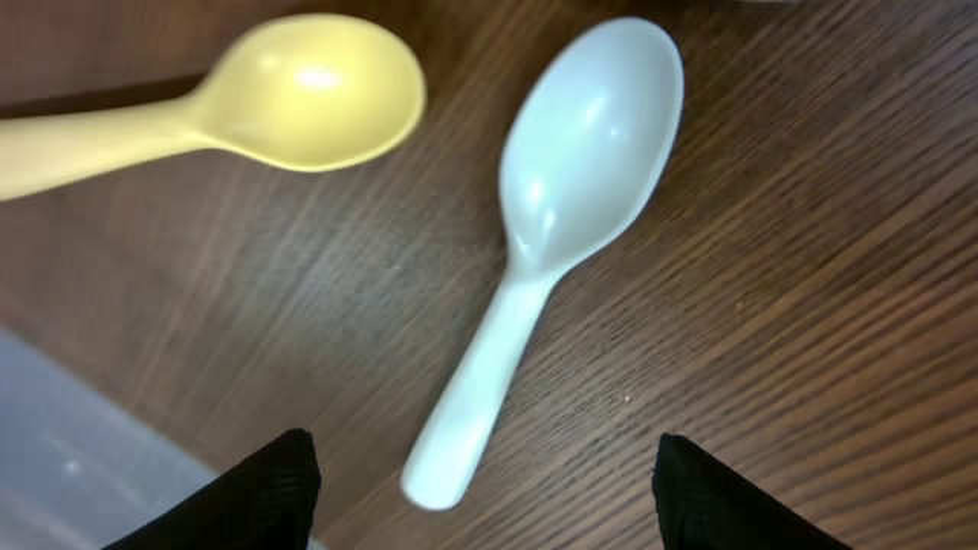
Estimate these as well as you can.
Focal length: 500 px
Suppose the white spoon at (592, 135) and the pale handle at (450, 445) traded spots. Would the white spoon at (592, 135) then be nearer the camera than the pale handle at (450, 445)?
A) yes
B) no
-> B) no
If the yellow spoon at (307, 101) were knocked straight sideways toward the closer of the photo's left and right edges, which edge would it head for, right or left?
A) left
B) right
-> A) left
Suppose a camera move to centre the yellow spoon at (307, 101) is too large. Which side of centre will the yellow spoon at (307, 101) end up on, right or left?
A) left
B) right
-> B) right
